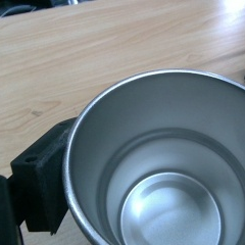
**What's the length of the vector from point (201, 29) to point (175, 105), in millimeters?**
My estimate is 229 mm.

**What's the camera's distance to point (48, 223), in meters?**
Estimated at 0.074 m.

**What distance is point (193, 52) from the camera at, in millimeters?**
Point (193, 52) sits about 242 mm away.

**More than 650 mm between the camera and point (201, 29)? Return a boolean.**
false

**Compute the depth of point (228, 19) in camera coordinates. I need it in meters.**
Roughly 0.282 m.

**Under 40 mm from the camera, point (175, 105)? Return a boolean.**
false

